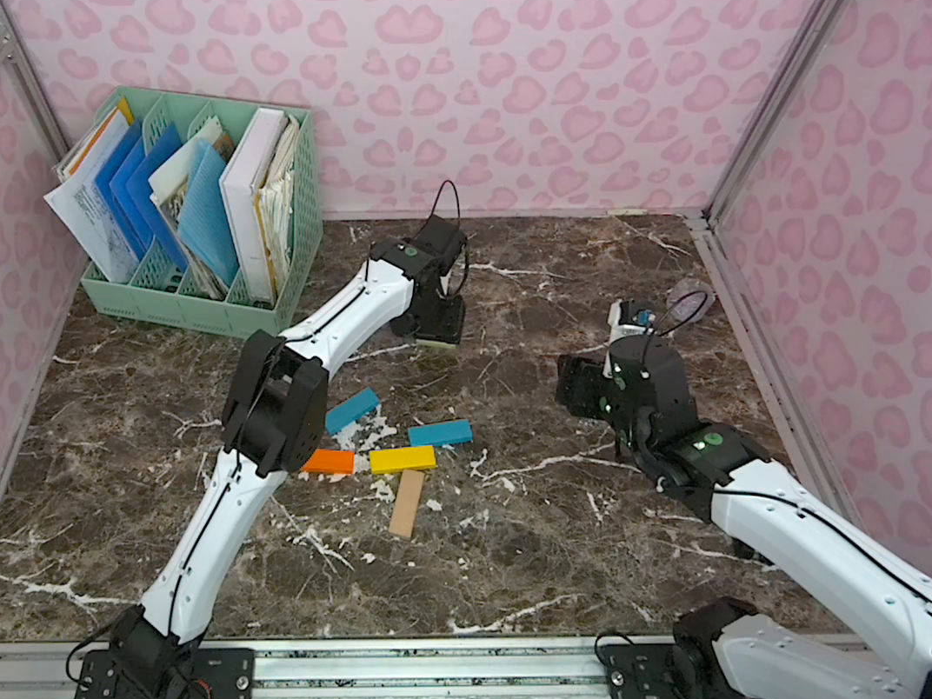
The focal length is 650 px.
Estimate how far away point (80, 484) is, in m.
0.911
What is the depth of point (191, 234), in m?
0.926
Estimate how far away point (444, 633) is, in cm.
79.1
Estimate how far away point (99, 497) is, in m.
0.903
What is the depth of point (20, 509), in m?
0.892
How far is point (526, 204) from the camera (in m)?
1.268
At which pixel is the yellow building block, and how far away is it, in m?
(420, 457), 0.916 m
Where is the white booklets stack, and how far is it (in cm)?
(256, 174), 93.8 cm
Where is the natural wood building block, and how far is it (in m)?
(404, 519), 0.870 m
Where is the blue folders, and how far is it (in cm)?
(125, 180), 98.1 cm
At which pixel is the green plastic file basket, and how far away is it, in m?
(195, 211), 0.925 m
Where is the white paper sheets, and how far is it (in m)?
(73, 196), 0.938 m
